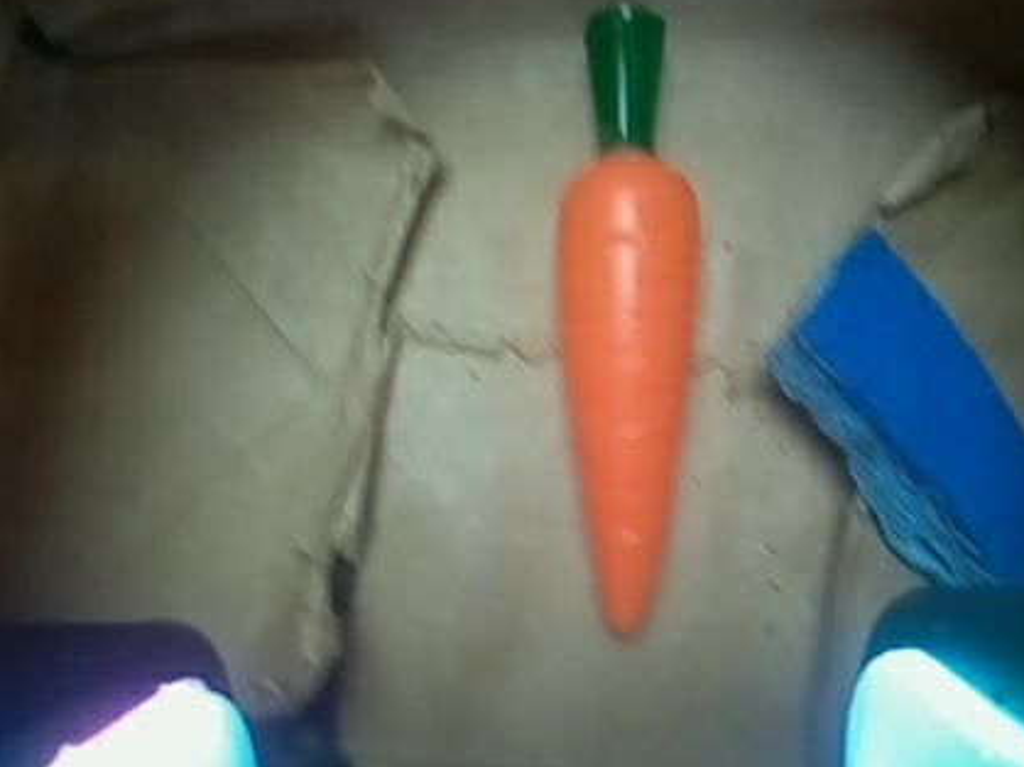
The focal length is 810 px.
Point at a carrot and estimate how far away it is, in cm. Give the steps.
Position in the image: (628, 351)
Opposite edges: (629, 3), (629, 635)
Size in the image = 635 - 3 = 632 px
Real size ≈ 13.0 cm
Depth = focal length × real size / size in the image = 810 × 13.0 / 632 = 16.7 cm
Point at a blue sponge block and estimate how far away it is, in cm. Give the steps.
Position in the image: (927, 412)
Opposite edges: (851, 475), (992, 378)
Size in the image = √((992 - 851)² + (475 - 378)²) = 171 px
Real size ≈ 3.2 cm
Depth = focal length × real size / size in the image = 810 × 3.2 / 171 = 15.2 cm
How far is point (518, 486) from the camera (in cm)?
17.6
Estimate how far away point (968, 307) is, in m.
0.17
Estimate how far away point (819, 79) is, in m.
0.18
